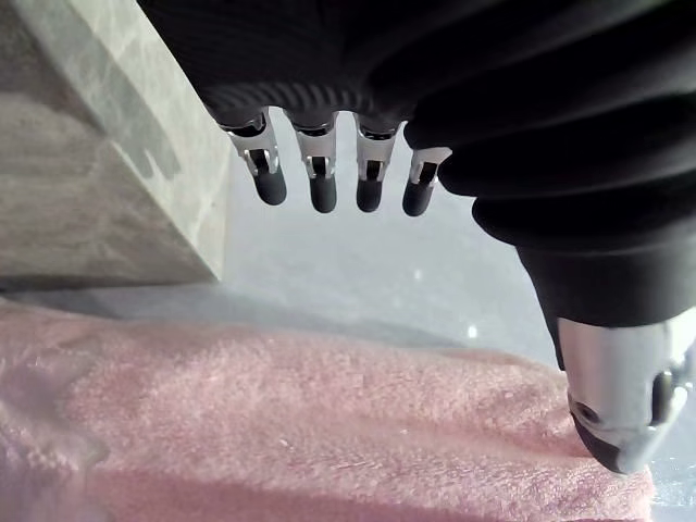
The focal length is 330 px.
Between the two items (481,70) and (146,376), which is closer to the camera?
(481,70)

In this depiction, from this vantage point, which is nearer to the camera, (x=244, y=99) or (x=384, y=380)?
(x=244, y=99)

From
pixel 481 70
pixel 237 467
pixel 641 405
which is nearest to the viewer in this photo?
pixel 481 70

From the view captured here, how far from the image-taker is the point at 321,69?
0.064 meters

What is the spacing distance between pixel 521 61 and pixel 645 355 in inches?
2.45

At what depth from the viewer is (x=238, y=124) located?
0.105 m

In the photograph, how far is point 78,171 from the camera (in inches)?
5.29

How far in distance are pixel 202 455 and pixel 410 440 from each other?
0.115 m

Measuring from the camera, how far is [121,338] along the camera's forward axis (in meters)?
0.194

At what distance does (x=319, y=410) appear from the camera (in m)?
0.194

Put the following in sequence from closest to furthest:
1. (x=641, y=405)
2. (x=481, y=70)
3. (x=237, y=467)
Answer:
(x=481, y=70)
(x=641, y=405)
(x=237, y=467)

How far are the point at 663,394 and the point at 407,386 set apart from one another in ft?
0.475

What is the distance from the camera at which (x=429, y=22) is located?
4.7 cm

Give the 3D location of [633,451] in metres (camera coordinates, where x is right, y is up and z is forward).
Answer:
(0.083, -0.055, 0.099)

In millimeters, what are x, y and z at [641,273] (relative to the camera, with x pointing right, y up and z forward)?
(47, 0, 54)

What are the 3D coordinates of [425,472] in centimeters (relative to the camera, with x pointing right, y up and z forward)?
(3.8, -11.3, 18.4)

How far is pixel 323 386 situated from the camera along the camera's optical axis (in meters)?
0.201

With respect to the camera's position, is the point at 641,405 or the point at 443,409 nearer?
the point at 641,405

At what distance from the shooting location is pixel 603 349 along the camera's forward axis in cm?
7.0

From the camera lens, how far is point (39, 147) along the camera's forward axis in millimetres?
121

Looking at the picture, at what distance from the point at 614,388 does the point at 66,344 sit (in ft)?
0.829

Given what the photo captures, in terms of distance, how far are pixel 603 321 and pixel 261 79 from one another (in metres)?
0.087

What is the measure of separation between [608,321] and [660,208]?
2.6 centimetres
